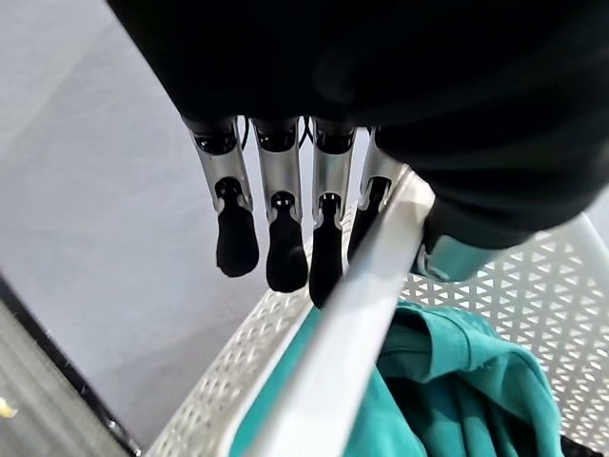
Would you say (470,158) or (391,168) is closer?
(470,158)

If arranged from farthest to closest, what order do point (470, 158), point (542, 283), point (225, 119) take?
point (542, 283), point (225, 119), point (470, 158)

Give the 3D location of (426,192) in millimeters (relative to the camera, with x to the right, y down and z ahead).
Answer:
(40, -18, 104)

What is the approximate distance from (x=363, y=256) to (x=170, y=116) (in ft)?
2.785

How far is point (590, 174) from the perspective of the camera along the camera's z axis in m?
0.052

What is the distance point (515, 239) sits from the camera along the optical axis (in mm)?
76

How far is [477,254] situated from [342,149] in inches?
2.37

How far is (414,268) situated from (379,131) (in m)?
0.049

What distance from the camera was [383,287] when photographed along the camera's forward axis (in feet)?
0.296

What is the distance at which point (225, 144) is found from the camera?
10.3 centimetres

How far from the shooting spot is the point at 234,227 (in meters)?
0.124

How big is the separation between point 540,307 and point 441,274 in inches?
6.89

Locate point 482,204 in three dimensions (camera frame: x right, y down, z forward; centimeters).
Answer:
(3.6, -0.9, 6.3)

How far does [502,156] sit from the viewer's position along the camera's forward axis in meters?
0.052

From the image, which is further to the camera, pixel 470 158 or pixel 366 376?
pixel 366 376

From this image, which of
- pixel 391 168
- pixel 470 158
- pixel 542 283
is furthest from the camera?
pixel 542 283

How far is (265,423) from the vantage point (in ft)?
0.267

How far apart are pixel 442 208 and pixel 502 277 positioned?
16.5 cm

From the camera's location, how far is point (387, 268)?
9.1cm

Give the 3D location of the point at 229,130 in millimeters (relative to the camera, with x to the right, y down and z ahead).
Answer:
(-27, -38, 99)

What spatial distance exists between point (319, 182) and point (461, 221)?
0.063 meters

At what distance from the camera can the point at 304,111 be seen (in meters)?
0.062

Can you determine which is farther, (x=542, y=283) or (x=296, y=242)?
(x=542, y=283)
